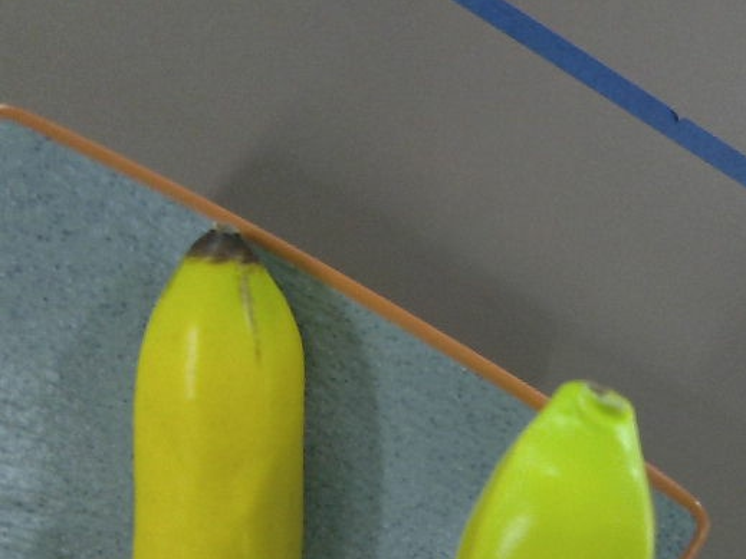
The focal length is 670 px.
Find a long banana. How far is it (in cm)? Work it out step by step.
Position in the image: (219, 391)
Edges: (133, 433), (302, 438)
Span in the image = sqrt((302 - 133)^2 + (438 - 433)^2) = 169 px
Physical span ≈ 3.7 cm
Distance = focal length * physical span / span in the image = 670 * 3.7 / 169 = 14.7 cm
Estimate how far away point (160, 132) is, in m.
0.219
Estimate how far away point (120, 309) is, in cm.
17.0
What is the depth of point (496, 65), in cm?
23.6
